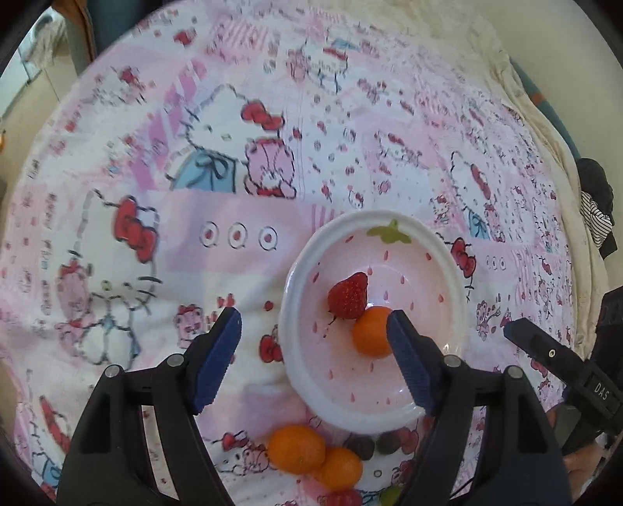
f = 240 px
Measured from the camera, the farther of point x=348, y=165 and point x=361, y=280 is point x=348, y=165.
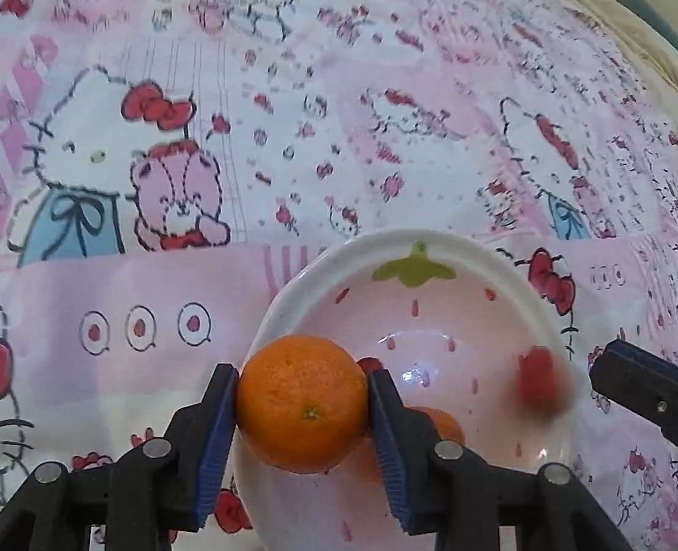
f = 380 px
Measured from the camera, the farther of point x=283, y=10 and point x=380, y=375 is point x=283, y=10.
